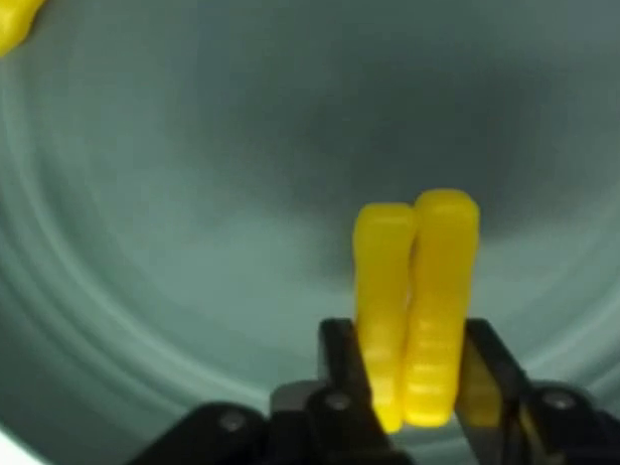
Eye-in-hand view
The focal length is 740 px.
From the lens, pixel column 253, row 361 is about twenty-two centimetres away.
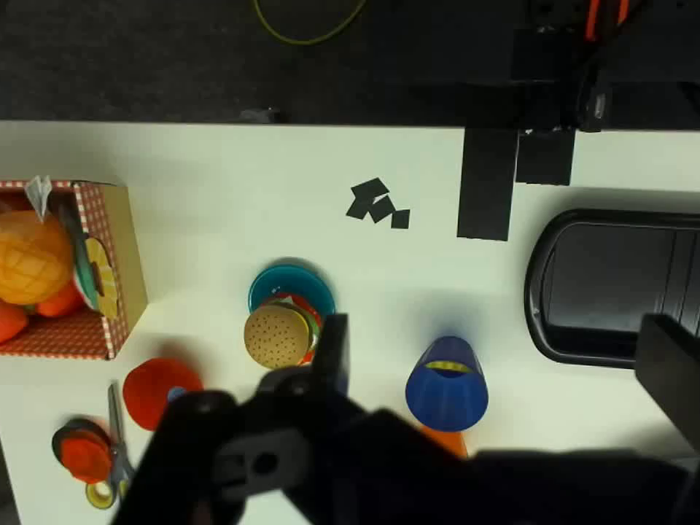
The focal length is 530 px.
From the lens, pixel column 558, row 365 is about fifty-five centimetres away.
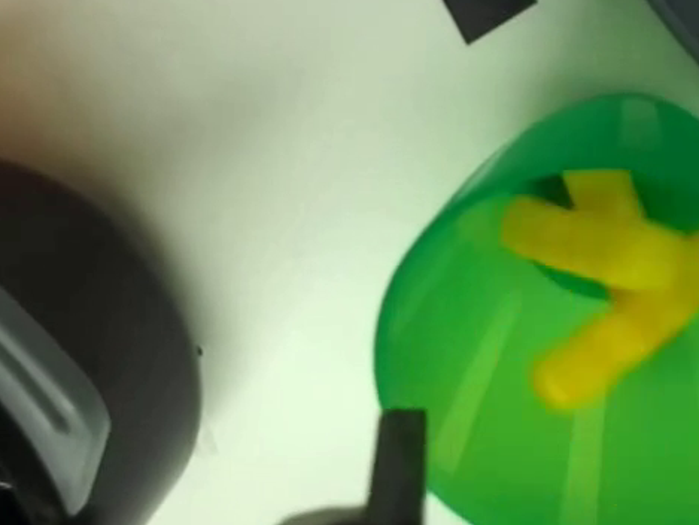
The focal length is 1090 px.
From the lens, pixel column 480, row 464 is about twenty-one centimetres away.
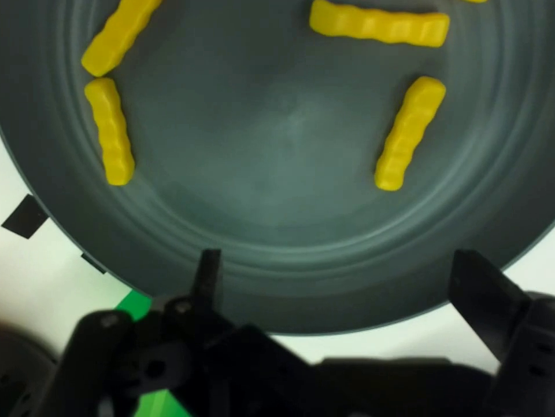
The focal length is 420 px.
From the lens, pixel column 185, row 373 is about twelve centimetres away.
